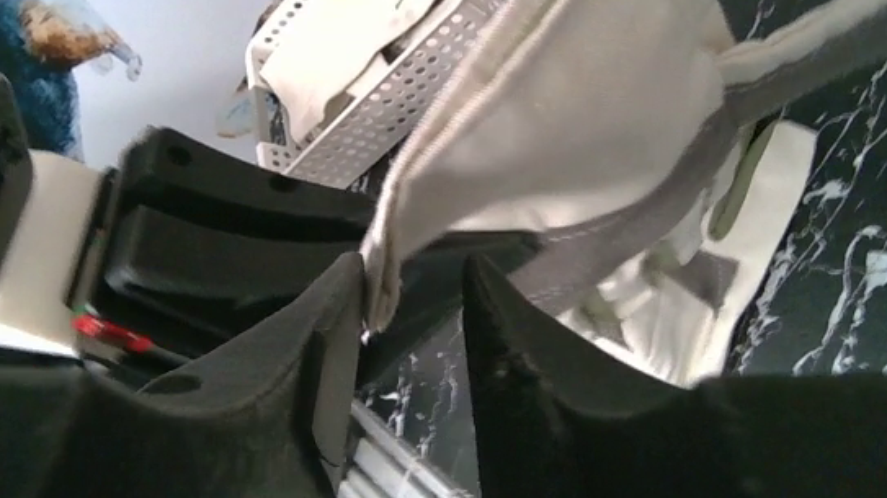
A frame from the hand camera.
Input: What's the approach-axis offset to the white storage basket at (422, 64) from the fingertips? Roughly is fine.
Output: 35 centimeters
